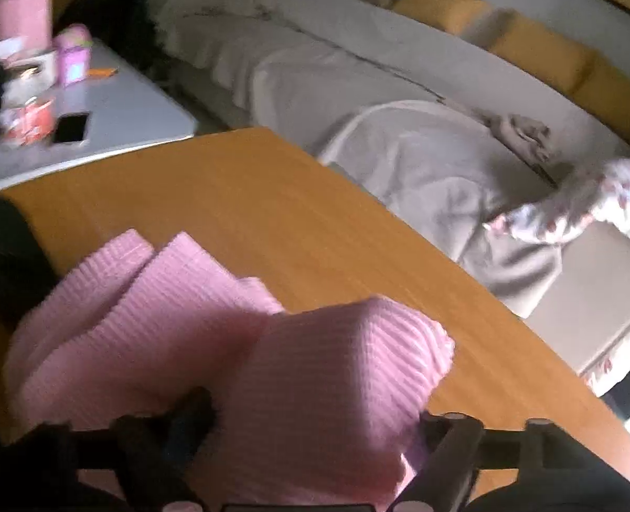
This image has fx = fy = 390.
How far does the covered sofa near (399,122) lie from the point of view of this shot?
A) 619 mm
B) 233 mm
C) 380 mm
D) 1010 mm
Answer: D
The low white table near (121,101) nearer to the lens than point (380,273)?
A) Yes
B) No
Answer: B
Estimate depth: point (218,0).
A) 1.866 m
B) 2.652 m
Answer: A
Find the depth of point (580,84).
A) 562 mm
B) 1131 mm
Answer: B
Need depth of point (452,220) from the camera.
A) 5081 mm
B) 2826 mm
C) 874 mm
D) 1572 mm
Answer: C
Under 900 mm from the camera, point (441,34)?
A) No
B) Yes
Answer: A
